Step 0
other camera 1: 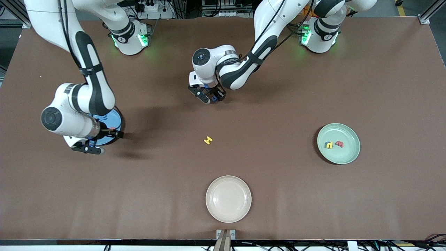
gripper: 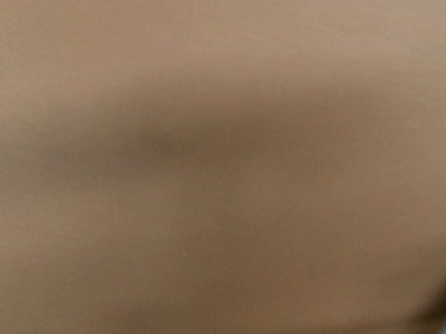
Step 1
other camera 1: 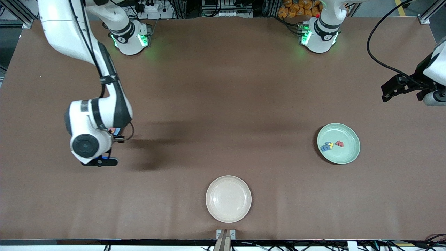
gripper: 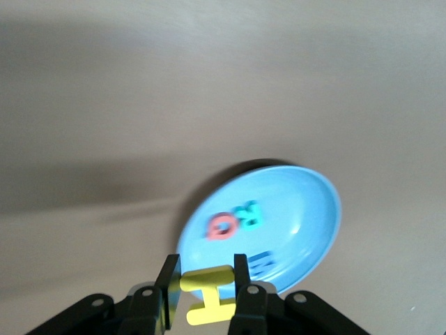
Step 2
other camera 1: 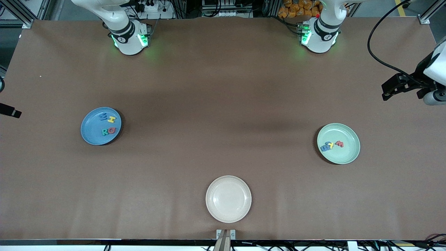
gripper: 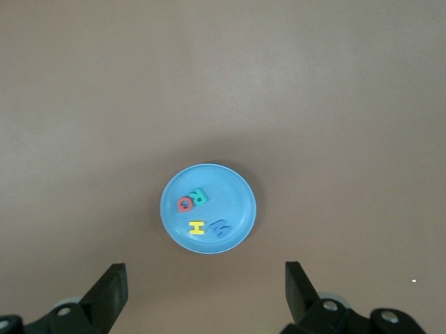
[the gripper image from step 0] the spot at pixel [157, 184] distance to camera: 23cm.
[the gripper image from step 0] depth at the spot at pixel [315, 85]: 21cm.
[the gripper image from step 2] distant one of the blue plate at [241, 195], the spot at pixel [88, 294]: The blue plate at [241, 195].
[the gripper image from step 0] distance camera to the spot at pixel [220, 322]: 23cm.
